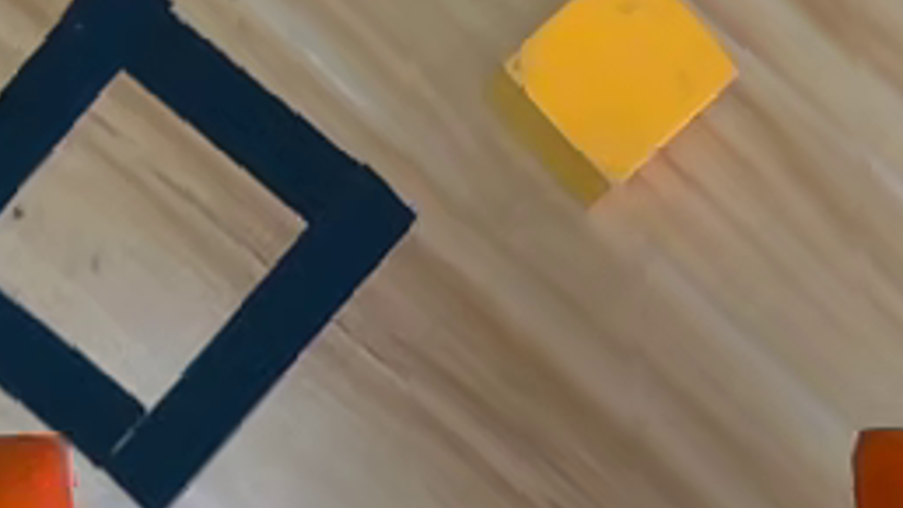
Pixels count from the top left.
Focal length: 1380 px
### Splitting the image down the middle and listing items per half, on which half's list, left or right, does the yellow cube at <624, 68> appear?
right

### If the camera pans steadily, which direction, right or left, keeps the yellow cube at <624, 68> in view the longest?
right

